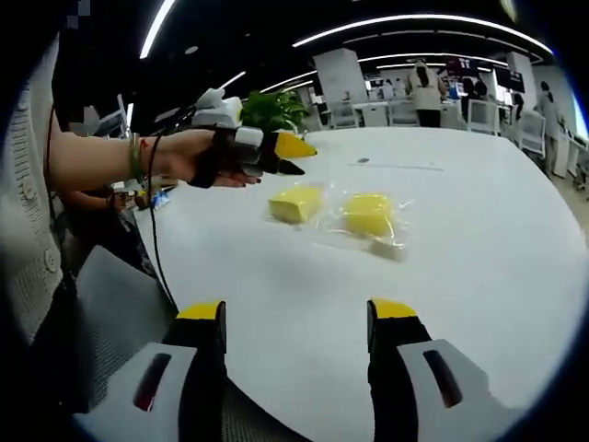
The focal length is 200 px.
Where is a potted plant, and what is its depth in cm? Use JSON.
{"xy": [274, 110], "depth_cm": 72.1}
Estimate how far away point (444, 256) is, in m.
0.204
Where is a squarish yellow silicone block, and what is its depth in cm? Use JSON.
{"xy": [295, 204], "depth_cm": 35.8}
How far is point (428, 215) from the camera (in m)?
0.278
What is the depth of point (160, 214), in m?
0.750
